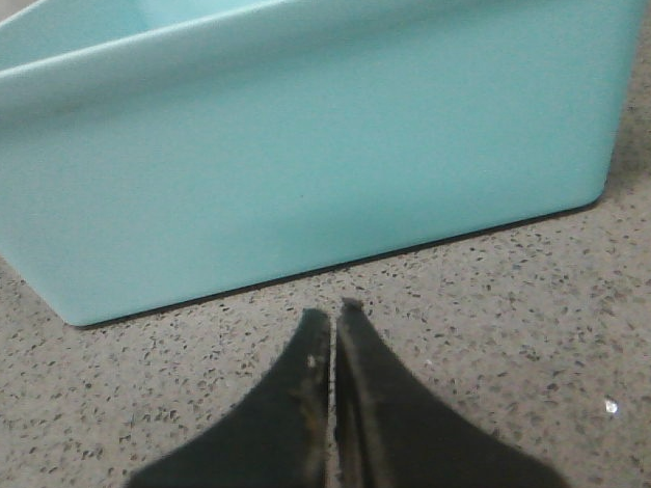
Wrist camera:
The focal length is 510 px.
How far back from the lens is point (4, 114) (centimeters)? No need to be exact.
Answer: It's 14 cm away.
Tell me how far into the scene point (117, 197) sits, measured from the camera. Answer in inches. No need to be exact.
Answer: 7 in from the camera.
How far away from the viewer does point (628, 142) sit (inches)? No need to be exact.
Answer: That's 9 in.
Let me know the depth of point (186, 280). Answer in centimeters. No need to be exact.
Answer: It's about 19 cm away.
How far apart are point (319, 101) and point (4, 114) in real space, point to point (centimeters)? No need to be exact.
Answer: Around 9 cm.
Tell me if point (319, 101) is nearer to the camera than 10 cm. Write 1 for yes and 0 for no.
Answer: 0
